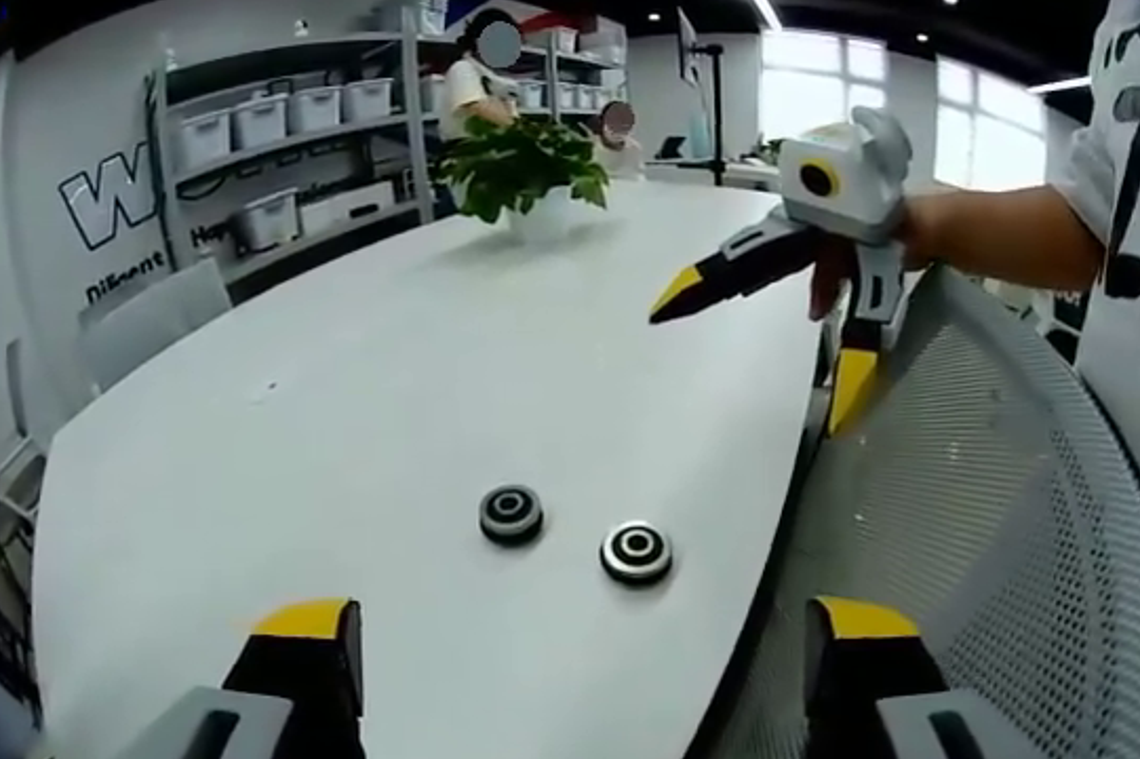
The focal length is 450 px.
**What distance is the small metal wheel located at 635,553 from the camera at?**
I'd estimate 25.3 centimeters.

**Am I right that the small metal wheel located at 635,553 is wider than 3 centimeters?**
Yes

